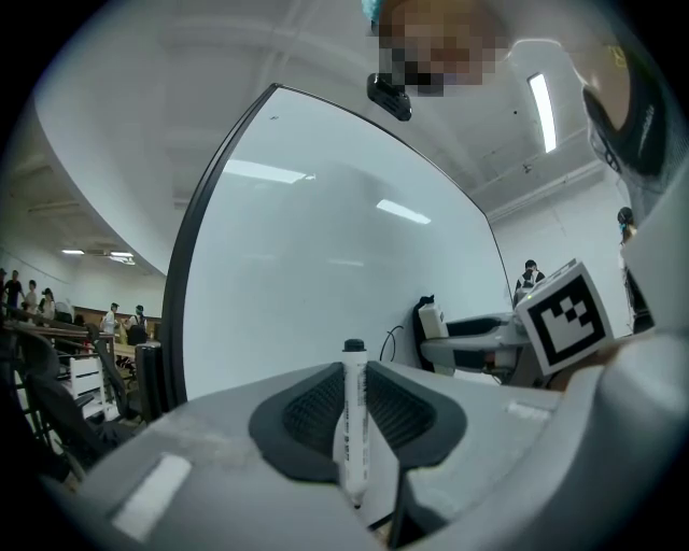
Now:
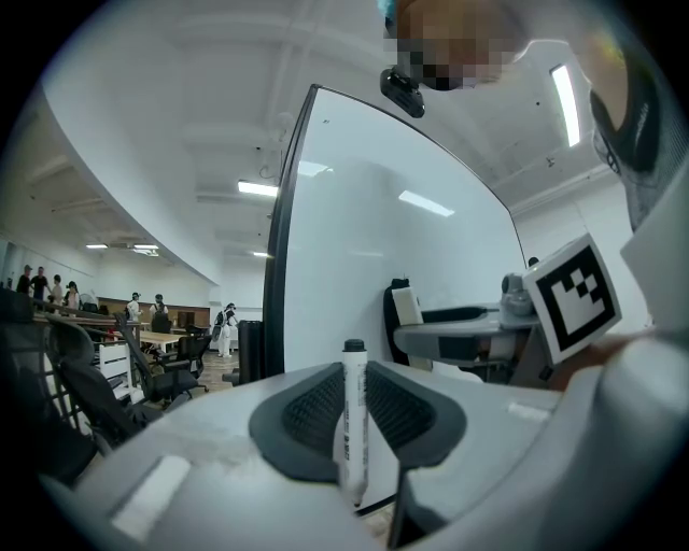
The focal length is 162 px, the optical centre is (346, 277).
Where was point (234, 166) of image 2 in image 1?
hidden
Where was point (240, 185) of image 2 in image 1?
hidden
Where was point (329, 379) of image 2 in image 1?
on the gripper
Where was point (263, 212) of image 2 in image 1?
hidden
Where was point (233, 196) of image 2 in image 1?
hidden
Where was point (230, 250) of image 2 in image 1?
hidden
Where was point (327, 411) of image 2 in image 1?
on the gripper
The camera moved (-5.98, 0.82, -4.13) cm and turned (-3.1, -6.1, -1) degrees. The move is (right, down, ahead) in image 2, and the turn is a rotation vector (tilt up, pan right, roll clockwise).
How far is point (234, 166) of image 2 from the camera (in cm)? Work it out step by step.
Match in image 1: hidden, so can't triangulate
Depth by eye ≈ 202.5 cm
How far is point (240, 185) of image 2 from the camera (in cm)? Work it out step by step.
Match in image 1: hidden, so can't triangulate
Depth by eye ≈ 165.4 cm
